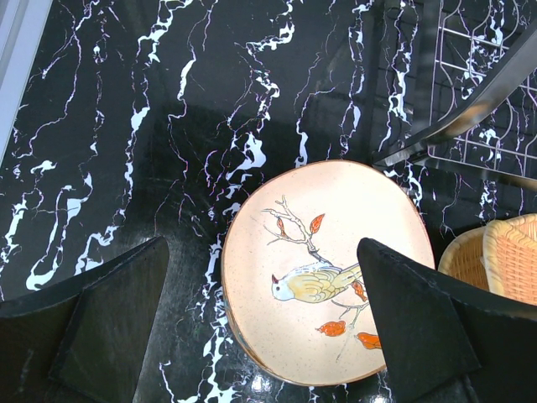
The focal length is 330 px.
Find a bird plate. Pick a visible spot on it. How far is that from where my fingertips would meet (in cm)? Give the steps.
Where the fingertips would meet: pixel (265, 247), depth ≈ 14.9 cm
Bird plate: pixel (299, 311), depth ≈ 30.3 cm
Ahead = object depth − fingertip depth = 30.3 − 14.9 = 15.4 cm
Right of the fingertips ≈ 2.9 cm
Down from the fingertips ≈ 7.9 cm
Total distance = √(ahead² + right² + down²) = √(15.4² + 2.9² + 7.9²) = 17.5 cm
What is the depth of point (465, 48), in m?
0.420
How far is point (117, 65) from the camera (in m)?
0.340
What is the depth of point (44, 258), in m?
0.309
